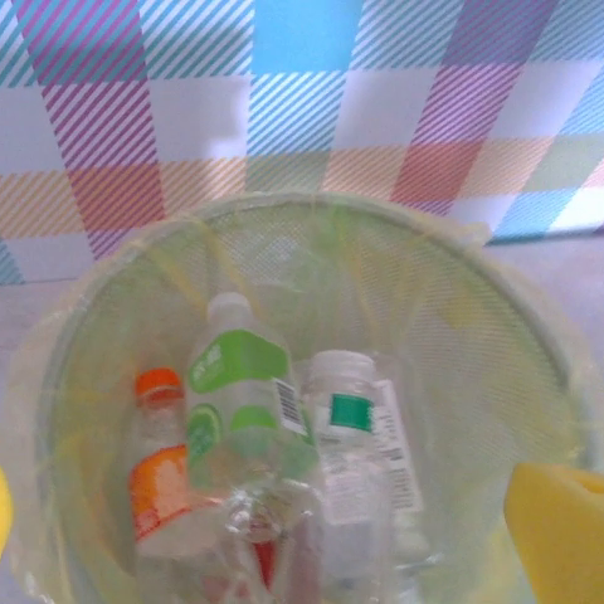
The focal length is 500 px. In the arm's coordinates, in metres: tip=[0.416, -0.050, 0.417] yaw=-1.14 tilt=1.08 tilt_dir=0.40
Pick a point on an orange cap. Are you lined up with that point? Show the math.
Orange cap: pixel (164, 376)
Spot straight below the gripper: (234, 593)
Error right in the image ≈ -0.049 m
Error up in the image ≈ 0.133 m
Image right, in the arm's axes = (cos(yaw), sin(yaw)) = (cos(-1.14), sin(-1.14)) = (0.418, -0.909)
Image up, in the arm's axes = (-sin(yaw), cos(yaw)) = (0.909, 0.418)
Move = error right · image right + error up · image up = -0.049 · (0.418, -0.909) + 0.133 · (0.909, 0.418) = (0.100, 0.100) m
New position = tip + move = (0.416, -0.050) + (0.100, 0.100) = (0.516, 0.050) m
Length of the move = √(0.100² + 0.100²) = 0.141 m
Lined up (within 0.02 m)? 0.141 ≥ 0.02, so no
